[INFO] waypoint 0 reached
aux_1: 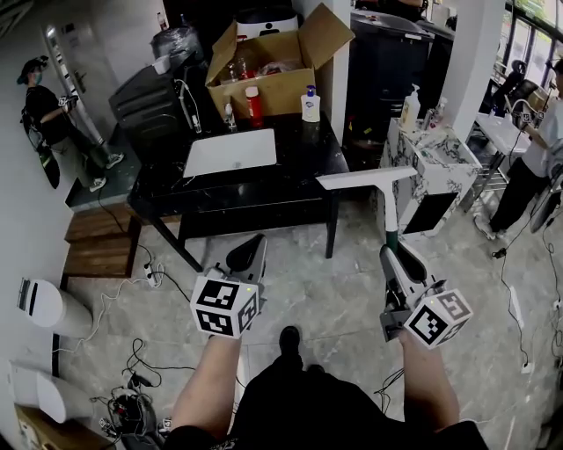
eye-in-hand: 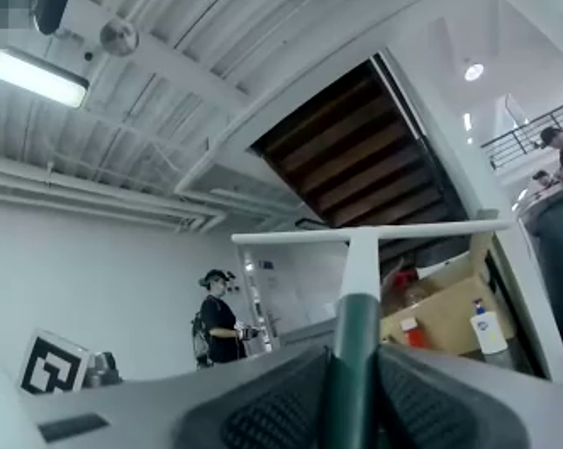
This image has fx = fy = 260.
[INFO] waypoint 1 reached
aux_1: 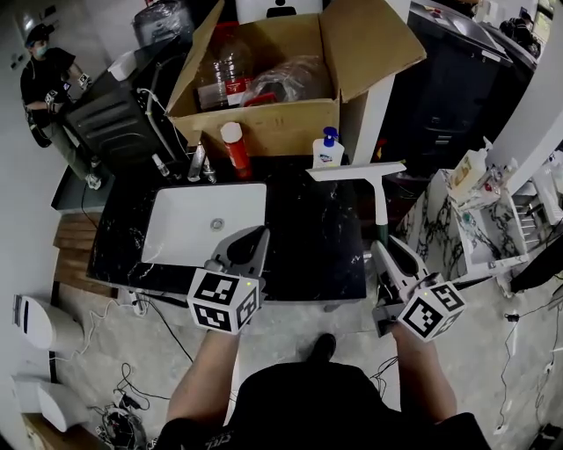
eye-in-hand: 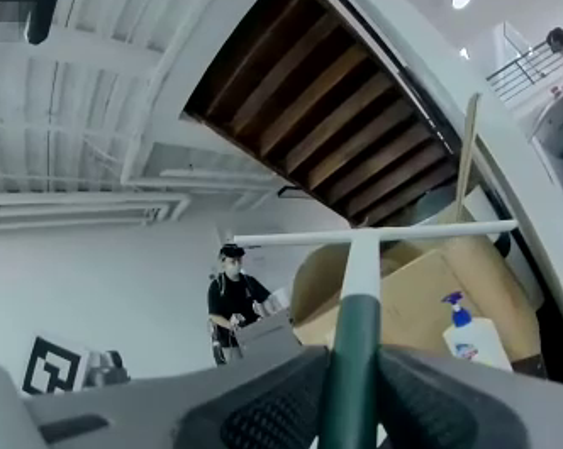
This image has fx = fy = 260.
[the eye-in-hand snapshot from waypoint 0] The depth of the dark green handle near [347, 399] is 0.09 metres.
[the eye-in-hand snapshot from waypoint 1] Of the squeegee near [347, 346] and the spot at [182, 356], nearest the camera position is the squeegee near [347, 346].
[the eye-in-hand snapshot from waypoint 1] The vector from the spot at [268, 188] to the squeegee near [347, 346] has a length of 3.25 metres.
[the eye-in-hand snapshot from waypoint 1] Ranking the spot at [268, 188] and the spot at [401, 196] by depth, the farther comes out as the spot at [268, 188].
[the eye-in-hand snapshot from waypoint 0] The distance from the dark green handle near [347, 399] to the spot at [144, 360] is 2.63 metres.
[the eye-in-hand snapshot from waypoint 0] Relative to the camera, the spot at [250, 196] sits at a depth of 2.97 metres.
